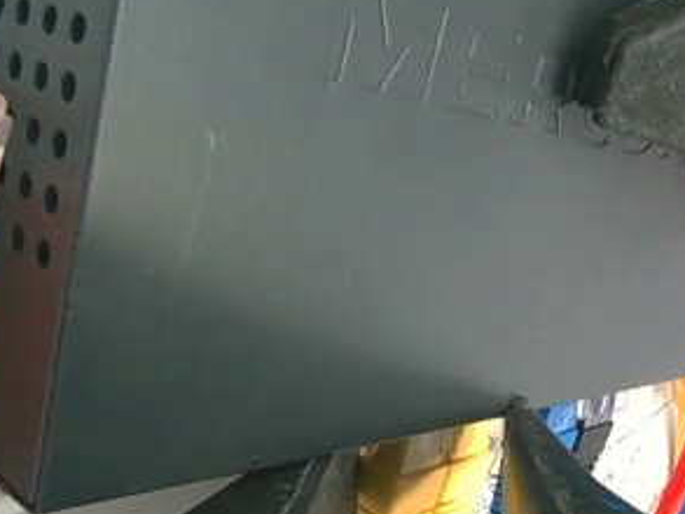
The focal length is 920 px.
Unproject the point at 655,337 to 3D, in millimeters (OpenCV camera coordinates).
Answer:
(60, 15, 170)

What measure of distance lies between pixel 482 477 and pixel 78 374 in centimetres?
9.5

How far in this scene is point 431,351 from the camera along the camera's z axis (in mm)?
120

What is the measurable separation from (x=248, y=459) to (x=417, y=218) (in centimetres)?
3.4

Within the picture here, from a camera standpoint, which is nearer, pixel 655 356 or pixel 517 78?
pixel 517 78

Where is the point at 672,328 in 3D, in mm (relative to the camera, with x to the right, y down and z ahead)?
(65, 14, 173)

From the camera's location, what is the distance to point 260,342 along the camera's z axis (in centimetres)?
9.9

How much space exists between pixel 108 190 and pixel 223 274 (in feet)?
0.052

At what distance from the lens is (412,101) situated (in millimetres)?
104

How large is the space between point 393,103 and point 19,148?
0.127ft

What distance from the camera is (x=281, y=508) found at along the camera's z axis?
9.7 cm

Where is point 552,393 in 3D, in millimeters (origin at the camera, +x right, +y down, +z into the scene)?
(35, 23, 149)

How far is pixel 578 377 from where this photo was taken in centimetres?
15.3

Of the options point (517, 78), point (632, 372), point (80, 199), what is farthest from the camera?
point (632, 372)

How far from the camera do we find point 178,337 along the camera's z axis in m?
0.091

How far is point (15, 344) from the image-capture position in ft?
0.283

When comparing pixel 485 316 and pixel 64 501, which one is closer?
pixel 64 501

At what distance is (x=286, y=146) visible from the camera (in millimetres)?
94

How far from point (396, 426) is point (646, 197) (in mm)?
62

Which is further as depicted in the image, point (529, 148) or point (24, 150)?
point (529, 148)

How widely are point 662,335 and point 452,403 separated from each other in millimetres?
64

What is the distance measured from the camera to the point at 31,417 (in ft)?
0.277

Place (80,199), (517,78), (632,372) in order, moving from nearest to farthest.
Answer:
(80,199) → (517,78) → (632,372)
